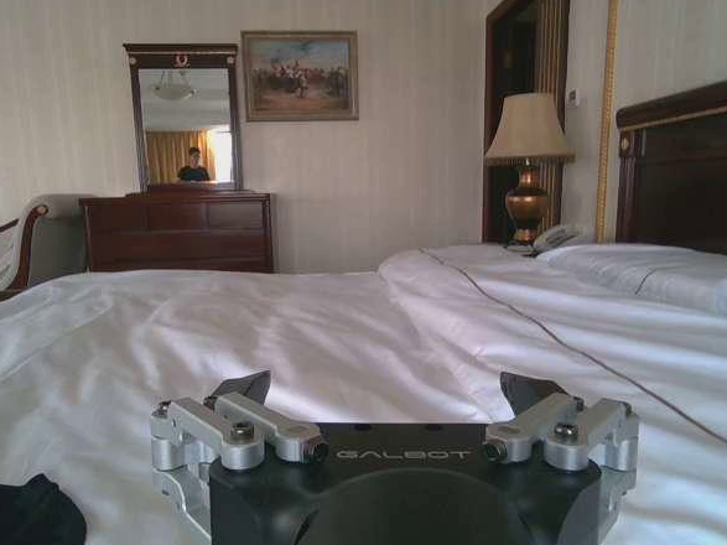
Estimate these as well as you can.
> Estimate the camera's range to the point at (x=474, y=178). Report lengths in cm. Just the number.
364
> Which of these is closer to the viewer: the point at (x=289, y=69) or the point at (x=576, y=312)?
point at (x=576, y=312)
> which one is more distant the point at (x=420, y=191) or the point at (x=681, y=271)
point at (x=420, y=191)
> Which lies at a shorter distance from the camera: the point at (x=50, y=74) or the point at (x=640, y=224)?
point at (x=640, y=224)
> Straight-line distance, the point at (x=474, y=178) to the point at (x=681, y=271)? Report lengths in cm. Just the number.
252
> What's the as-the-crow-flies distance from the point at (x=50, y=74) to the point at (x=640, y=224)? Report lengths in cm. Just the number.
364
